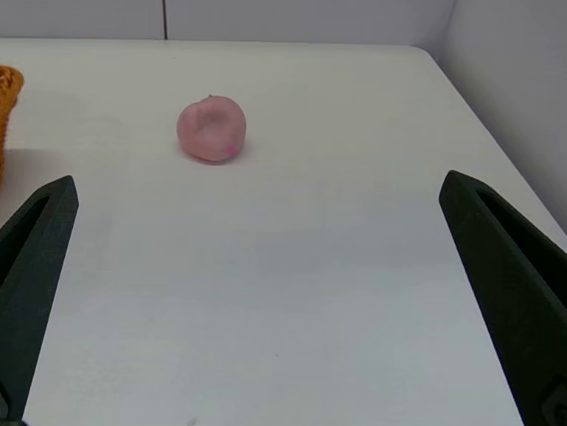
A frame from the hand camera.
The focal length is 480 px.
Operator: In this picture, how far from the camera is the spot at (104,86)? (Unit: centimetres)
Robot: 55.4 centimetres
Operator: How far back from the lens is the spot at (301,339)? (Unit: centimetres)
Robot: 31.2 centimetres
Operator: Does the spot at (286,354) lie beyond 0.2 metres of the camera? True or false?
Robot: True
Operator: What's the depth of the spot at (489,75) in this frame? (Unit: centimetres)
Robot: 59.4 centimetres
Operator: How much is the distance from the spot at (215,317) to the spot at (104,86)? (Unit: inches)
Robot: 14.5 inches
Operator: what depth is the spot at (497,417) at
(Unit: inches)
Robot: 11.4 inches
